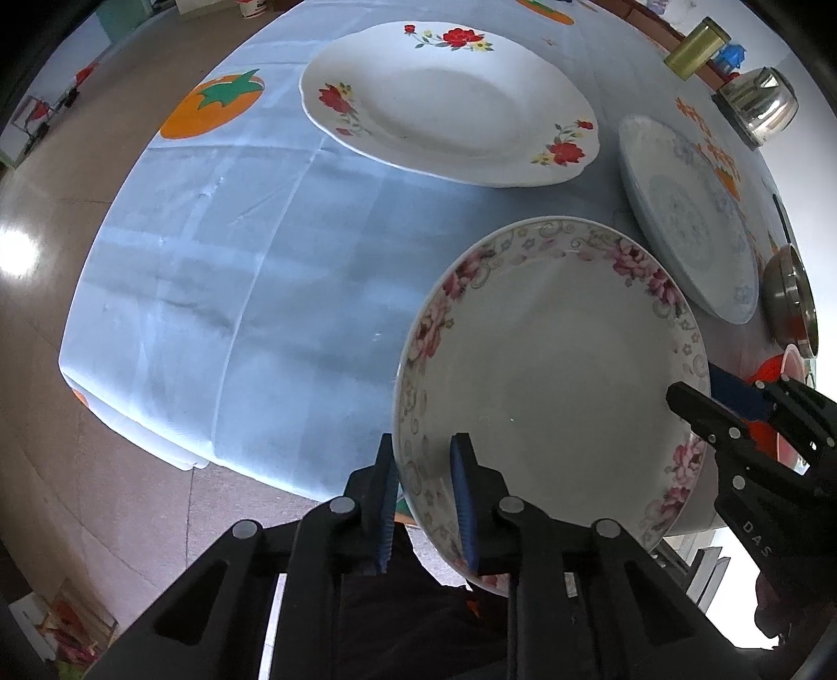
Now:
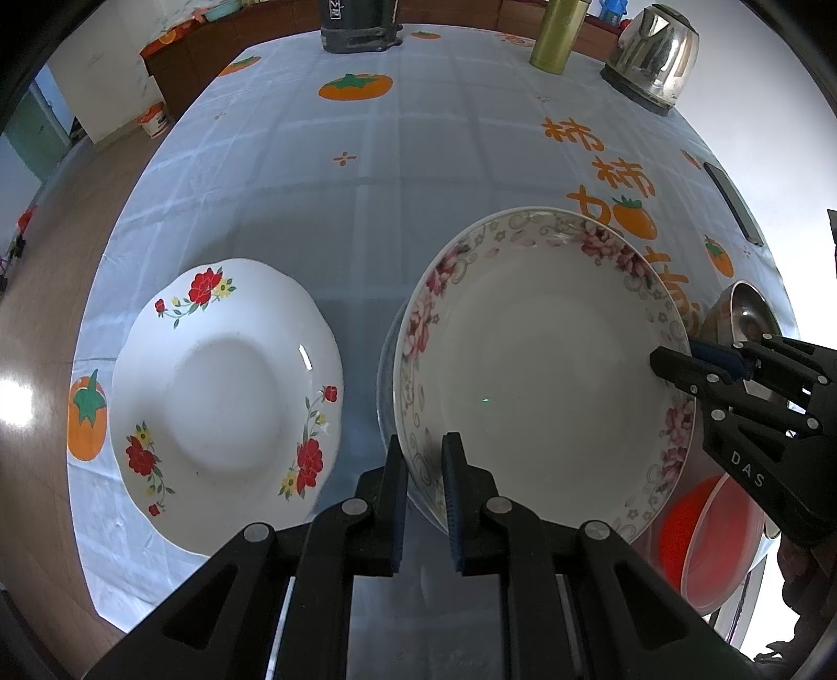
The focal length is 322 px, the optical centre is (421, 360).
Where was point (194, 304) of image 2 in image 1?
[445, 42]
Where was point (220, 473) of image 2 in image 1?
[438, 144]
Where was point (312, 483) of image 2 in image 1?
[574, 160]
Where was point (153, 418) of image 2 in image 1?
[359, 88]
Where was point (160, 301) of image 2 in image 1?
[411, 26]
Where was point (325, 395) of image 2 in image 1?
[580, 125]
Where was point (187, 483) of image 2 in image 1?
[390, 138]
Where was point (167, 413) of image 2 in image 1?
[377, 92]
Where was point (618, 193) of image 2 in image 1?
[718, 163]
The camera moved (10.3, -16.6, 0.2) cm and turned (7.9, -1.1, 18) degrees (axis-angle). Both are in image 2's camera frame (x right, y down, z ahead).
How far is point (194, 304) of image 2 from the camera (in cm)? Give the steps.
Match in image 1: (445, 42)
Lens distortion: too large to triangulate
Depth ~ 17.3 cm
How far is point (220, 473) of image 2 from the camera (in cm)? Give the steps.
Match in image 1: (438, 144)
Lens distortion: too large to triangulate
Depth ~ 16.3 cm
